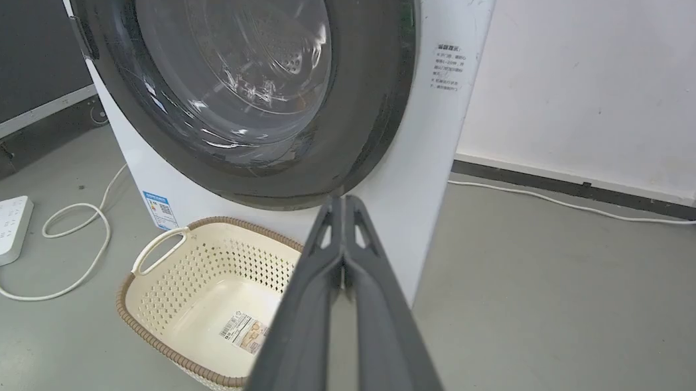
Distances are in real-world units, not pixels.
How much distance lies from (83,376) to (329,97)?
2.015 feet

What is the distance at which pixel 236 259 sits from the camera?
0.652 meters

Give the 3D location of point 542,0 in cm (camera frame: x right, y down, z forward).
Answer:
(42.6, -42.8, 70.0)

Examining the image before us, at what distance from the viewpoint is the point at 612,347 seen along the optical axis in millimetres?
599

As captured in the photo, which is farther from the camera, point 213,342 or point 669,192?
point 669,192

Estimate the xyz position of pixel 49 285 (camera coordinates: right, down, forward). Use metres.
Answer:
(-0.636, 0.194, 0.650)

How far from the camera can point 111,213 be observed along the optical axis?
2.719 feet

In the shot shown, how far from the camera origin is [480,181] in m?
0.978

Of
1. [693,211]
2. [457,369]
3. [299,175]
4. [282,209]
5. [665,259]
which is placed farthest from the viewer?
[693,211]

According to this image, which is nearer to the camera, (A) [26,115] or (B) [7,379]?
(B) [7,379]

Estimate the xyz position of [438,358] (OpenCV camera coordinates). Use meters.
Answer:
(0.158, 0.285, 0.577)

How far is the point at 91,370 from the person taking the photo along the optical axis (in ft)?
1.731

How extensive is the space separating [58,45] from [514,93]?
136.7 centimetres

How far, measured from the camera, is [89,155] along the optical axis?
3.453ft

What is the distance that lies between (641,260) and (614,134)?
1.010ft

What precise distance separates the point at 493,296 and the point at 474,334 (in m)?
0.104

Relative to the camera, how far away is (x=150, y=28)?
44.8 centimetres

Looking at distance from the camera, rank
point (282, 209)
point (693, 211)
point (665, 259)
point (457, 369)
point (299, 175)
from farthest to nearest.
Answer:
point (693, 211), point (665, 259), point (457, 369), point (282, 209), point (299, 175)

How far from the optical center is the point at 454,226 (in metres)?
0.835

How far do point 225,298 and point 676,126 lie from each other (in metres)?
1.089

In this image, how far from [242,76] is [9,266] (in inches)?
29.01

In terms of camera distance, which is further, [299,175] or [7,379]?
[7,379]

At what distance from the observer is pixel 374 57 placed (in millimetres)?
322
